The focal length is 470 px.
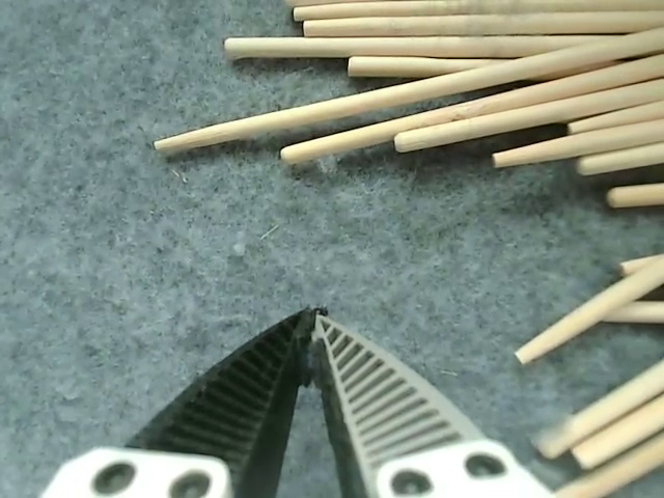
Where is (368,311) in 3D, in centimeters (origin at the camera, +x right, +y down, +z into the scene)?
(1.1, 1.9, 13.5)

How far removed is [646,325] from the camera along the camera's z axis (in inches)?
4.85

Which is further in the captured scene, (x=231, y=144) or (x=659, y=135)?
(x=231, y=144)

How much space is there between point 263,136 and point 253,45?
0.090 ft

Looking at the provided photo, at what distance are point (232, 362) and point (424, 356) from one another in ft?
0.178

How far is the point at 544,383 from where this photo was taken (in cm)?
12.6

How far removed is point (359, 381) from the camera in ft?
0.336

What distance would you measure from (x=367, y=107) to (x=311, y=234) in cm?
4.1

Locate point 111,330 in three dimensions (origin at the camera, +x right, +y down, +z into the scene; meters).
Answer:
(-0.069, 0.026, 0.148)

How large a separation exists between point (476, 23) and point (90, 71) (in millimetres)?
125

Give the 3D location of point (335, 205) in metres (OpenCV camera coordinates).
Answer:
(0.001, -0.013, 0.140)

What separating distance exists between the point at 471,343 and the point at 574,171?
55mm

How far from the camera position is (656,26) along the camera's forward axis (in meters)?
0.125

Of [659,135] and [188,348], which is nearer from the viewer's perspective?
[659,135]

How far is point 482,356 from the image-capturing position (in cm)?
12.9

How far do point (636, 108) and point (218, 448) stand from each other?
0.419 feet

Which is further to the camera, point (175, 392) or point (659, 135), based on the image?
point (175, 392)

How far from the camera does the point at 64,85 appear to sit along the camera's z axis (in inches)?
6.32

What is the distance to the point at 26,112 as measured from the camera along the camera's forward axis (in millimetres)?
162

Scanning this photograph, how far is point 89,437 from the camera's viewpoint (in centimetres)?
14.6

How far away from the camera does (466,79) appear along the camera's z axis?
13.0cm
